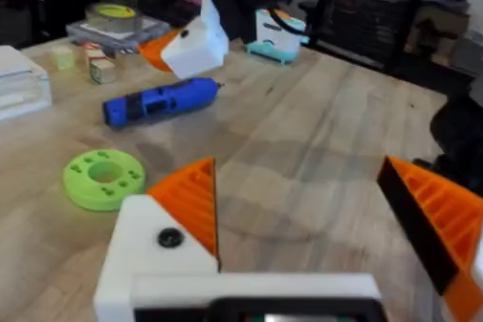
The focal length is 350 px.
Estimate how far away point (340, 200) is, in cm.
46.2
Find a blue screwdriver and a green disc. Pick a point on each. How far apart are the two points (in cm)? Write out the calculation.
Blue screwdriver: at (165, 100), depth ≈ 51.9 cm
Green disc: at (103, 174), depth ≈ 41.3 cm
Difference across the image ≈ 11.9 cm
Depth difference = 51.9 − 41.3 = 10.6 cm
Distance = √(difference across the image² + depth difference²) = √(11.9² + 10.6²) = 15.9 cm
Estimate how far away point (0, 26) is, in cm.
279.8
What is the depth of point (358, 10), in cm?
167.6
